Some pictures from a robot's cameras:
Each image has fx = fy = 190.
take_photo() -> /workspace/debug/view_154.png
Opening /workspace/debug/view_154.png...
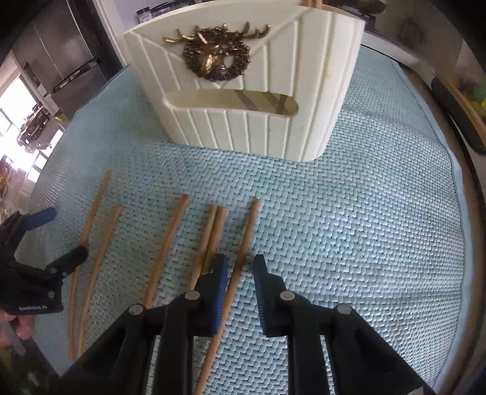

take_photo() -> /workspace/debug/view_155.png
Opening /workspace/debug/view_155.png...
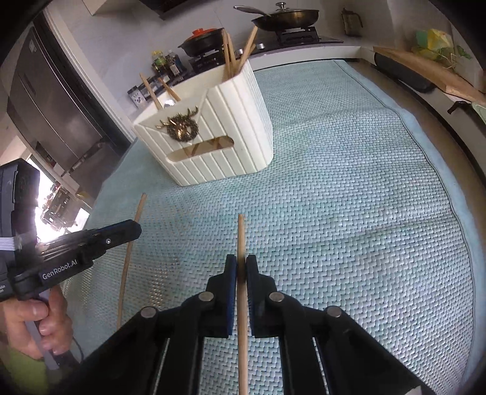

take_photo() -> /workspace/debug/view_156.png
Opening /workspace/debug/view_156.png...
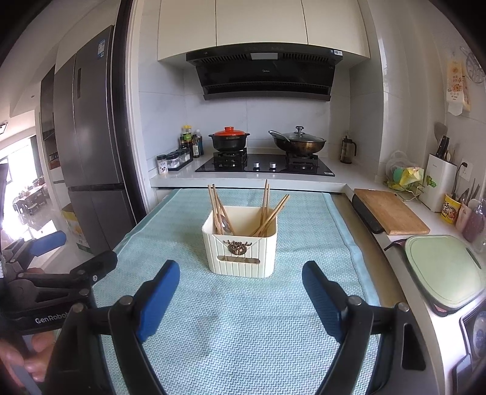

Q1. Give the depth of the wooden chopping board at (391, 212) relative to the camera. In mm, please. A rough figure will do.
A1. 494 mm.

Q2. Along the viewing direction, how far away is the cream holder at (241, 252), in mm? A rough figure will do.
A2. 391 mm.

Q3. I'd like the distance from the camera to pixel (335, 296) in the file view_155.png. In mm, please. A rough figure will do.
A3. 127 mm.

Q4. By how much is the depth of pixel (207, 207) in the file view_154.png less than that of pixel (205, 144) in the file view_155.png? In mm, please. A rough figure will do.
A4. 54 mm.

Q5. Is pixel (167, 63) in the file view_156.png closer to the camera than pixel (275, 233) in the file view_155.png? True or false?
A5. False.

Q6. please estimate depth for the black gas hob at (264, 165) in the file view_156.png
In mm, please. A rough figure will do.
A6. 1043 mm.

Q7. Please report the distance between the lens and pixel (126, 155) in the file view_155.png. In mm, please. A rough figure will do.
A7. 510 mm.

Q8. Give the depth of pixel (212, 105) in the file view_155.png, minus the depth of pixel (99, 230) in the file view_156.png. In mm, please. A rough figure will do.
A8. -1036 mm.

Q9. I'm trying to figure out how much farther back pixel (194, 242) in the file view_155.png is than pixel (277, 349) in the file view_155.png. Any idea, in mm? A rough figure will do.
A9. 92 mm.

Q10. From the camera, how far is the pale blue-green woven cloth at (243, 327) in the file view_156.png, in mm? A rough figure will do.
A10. 313 mm.

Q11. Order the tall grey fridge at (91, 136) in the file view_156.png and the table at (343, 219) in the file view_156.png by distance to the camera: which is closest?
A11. The table.

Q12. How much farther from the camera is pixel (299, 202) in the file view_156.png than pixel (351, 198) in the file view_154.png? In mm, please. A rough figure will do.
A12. 617 mm.

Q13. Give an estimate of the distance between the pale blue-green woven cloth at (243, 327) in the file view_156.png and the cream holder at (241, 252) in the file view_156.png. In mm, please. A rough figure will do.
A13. 160 mm.

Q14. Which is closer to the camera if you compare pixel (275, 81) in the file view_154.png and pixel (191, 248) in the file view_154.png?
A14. Pixel (275, 81) in the file view_154.png.

